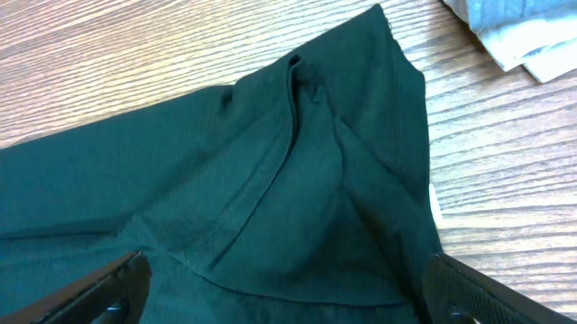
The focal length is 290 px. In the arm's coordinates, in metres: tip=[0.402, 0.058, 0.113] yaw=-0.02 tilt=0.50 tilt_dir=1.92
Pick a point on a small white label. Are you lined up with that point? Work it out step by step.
Small white label: at (435, 202)
Going straight down, the gripper lands at: (317, 217)
Offset right in the picture ≈ 0.080 m
Offset up in the picture ≈ 0.012 m
Picture right, in the arm's axes = (cos(yaw), sin(yaw)) = (cos(-0.02), sin(-0.02)) = (1.000, -0.020)
Picture up, in the arm's axes = (-sin(yaw), cos(yaw)) = (0.020, 1.000)
Move = offset right * picture right + offset up * picture up = 0.080 * (1.000, -0.020) + 0.012 * (0.020, 1.000) = (0.080, 0.010) m
Goal = tip + move = (0.402, 0.058) + (0.080, 0.010) = (0.482, 0.068) m
Distance to move = sqrt(0.080^2 + 0.010^2) = 0.081 m
Lined up (within 0.02 m)? 0.081 >= 0.02, so no
